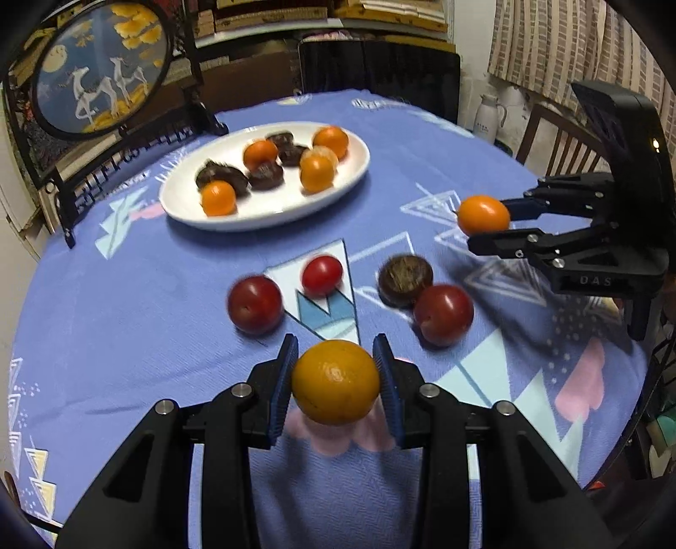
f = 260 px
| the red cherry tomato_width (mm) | 29 |
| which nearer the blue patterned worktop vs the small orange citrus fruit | small orange citrus fruit |
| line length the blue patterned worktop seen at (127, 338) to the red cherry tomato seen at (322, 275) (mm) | 180 |
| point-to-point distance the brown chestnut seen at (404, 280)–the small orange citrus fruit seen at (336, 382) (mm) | 104 |
